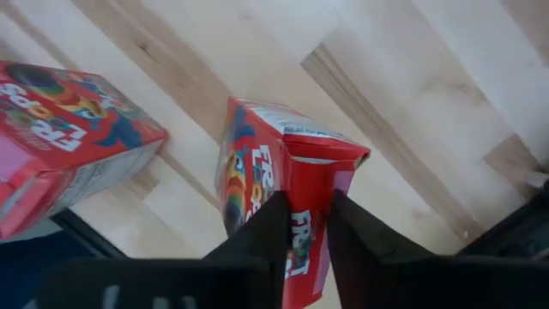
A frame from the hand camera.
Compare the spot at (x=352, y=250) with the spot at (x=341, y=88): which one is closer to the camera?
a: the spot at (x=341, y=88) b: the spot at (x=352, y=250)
b

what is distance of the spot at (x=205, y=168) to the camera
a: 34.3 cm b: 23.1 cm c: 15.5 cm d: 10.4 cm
b

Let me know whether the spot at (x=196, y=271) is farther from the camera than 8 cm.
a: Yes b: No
b

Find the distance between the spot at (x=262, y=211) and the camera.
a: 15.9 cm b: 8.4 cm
b

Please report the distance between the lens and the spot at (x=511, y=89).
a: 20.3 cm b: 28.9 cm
a

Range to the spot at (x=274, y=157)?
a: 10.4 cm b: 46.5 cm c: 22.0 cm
a

